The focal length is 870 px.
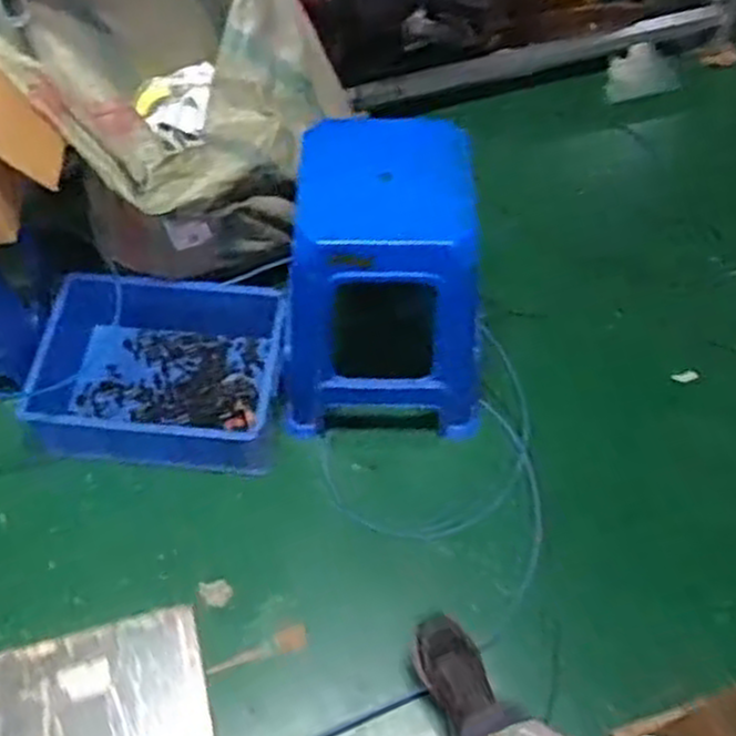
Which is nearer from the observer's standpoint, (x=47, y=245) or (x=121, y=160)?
(x=121, y=160)

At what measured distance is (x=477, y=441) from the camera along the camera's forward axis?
1768 millimetres

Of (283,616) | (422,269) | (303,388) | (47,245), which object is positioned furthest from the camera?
(47,245)

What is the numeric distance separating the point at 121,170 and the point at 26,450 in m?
0.59

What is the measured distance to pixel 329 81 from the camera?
5.892ft

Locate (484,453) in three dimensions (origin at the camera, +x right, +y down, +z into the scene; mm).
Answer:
(238, 174, 1762)

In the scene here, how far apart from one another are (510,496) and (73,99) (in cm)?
110.5

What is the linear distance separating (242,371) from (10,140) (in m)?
0.71

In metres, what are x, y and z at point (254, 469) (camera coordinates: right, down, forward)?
(-0.229, 0.205, 1.752)

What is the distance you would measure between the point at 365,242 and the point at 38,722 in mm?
890

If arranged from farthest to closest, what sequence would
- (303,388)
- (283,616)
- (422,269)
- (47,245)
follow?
(47,245) → (303,388) → (283,616) → (422,269)

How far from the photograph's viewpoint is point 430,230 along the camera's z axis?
149.2cm

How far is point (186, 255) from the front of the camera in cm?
177.6

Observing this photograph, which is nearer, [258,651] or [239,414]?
[258,651]

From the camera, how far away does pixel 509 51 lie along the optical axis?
2509mm

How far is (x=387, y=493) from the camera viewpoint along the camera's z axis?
175.3 cm

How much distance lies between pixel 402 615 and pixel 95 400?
0.80 metres

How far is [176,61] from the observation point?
1968 mm

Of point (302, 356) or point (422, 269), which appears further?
point (302, 356)

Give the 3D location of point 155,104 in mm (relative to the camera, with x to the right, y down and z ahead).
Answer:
(-464, -576, 1901)

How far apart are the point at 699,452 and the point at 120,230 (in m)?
1.34

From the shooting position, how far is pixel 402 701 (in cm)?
157.0

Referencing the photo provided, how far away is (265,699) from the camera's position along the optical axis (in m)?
1.56
